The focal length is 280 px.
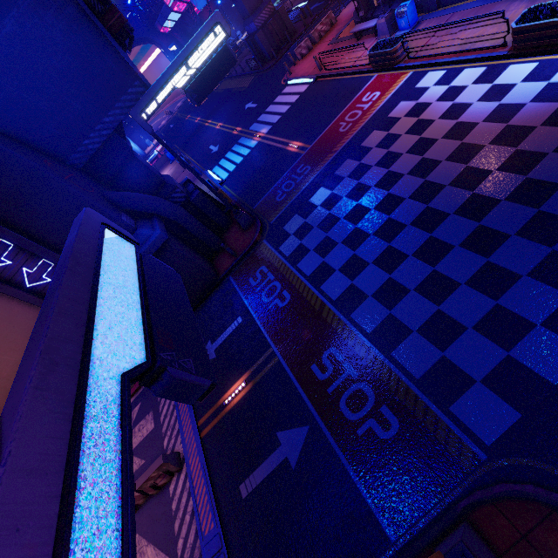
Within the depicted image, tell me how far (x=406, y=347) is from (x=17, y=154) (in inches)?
541

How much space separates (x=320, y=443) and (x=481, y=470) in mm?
3697

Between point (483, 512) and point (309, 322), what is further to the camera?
point (309, 322)

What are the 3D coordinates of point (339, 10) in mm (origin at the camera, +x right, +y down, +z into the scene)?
(5674, -25186, 26125)

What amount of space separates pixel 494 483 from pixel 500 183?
7.88 m

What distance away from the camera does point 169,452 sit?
432 inches

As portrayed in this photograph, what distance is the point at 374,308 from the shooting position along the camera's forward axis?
29.0 ft

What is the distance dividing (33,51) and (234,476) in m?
14.7

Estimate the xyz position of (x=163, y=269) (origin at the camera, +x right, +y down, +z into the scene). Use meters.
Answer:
(-1.86, -0.15, 4.50)

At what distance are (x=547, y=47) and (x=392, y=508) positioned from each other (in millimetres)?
15122

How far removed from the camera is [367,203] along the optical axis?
11.3 meters

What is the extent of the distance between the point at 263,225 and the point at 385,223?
691 cm

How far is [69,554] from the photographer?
47.4 inches

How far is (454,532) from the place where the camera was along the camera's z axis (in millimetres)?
5172

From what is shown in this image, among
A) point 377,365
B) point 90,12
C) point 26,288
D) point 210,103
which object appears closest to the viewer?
point 377,365

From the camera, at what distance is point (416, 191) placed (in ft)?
33.3

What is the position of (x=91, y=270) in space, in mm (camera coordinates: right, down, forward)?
(-1990, -88, 2969)

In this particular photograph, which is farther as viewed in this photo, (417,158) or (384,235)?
(417,158)

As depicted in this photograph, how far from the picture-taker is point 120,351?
240 centimetres

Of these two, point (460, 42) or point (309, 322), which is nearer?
point (309, 322)

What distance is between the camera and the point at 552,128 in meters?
8.31

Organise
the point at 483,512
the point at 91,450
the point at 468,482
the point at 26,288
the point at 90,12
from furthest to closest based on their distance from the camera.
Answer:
the point at 26,288
the point at 90,12
the point at 468,482
the point at 483,512
the point at 91,450

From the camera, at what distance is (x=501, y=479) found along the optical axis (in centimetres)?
542
